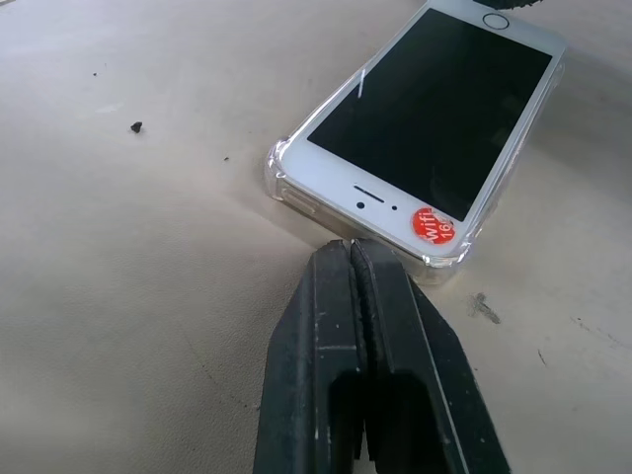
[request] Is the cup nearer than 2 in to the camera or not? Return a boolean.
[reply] I can't tell, because I don't see any cup.
[request] need distance the round orange sticker at (432, 227) to point (63, 241)
[reply] 3.9 in
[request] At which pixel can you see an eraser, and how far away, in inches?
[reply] I can't spot any eraser.
